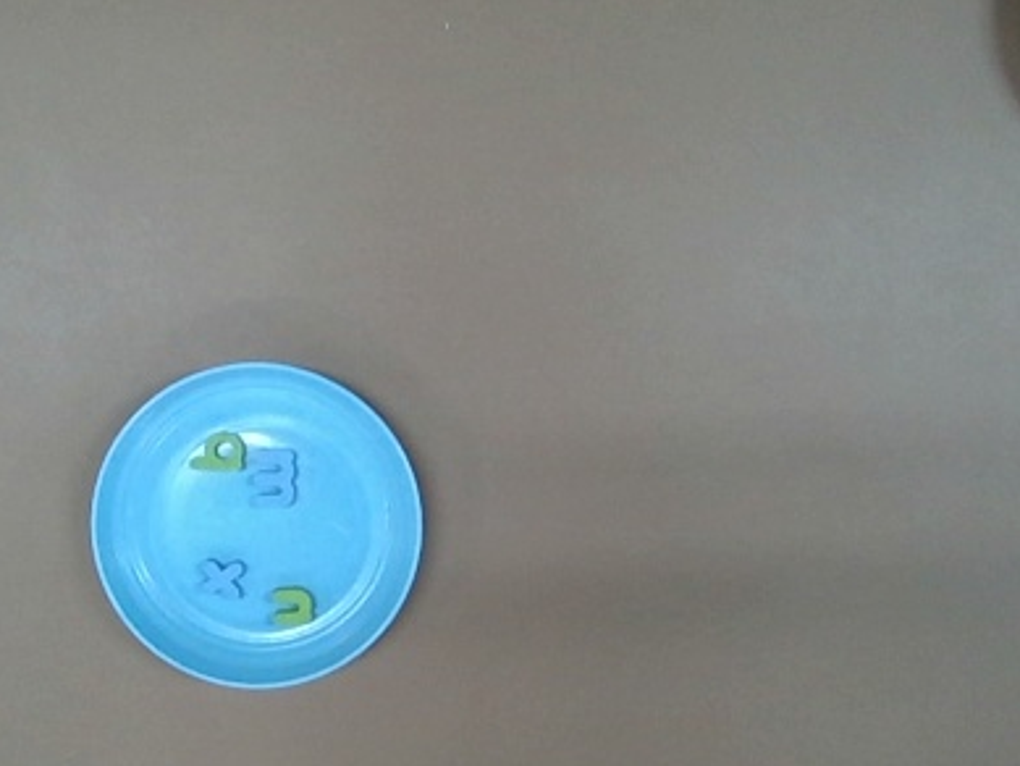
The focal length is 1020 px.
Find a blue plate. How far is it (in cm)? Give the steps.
Pixel: (142, 586)
Edges: (90, 525), (423, 525)
Size in pixels = 423 − 90 = 333 px
Real size ≈ 20.2 cm
Depth = focal length × real size ÷ size in pixels = 1020 × 20.2 ÷ 333 = 61.9 cm
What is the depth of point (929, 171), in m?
0.631
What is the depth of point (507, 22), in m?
0.614
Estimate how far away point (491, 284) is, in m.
0.630
